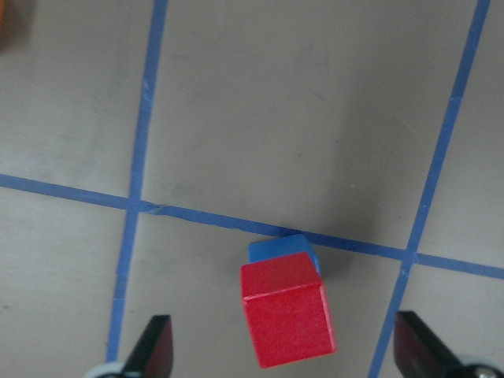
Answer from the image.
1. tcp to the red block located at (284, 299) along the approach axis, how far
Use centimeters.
4.3 cm
